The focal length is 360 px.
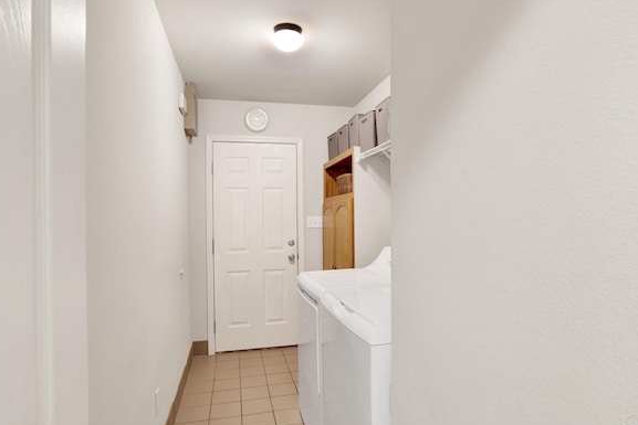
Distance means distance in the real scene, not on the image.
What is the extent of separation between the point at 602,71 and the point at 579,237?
0.77 feet

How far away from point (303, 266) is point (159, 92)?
2.10m

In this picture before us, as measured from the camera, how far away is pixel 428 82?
36.4 inches

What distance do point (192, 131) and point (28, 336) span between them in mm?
2831

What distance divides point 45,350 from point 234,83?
9.36 feet

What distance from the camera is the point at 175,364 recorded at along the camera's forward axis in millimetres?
2430

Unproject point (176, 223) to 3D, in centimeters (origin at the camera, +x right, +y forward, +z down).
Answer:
(-102, 260, 8)

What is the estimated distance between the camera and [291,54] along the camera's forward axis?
255 centimetres

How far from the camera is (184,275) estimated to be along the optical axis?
2.92 metres

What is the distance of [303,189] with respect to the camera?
11.9 feet

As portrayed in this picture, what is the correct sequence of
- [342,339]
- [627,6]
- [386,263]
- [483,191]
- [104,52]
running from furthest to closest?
1. [386,263]
2. [342,339]
3. [104,52]
4. [483,191]
5. [627,6]

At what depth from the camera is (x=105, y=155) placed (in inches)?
46.6

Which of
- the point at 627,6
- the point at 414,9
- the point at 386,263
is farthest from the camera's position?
the point at 386,263

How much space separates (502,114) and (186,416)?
2.51 m

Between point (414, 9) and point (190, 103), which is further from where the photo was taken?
point (190, 103)

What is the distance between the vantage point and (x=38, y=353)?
51 cm

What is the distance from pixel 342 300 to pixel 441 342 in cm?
77

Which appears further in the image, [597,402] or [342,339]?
[342,339]

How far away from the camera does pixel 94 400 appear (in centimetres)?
104

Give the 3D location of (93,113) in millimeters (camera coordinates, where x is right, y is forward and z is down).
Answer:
(-673, 1092, -297)

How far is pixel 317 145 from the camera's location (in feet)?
12.1

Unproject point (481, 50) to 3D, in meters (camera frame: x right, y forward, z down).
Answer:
(0.33, 0.73, -0.33)

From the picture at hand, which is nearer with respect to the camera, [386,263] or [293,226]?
[386,263]
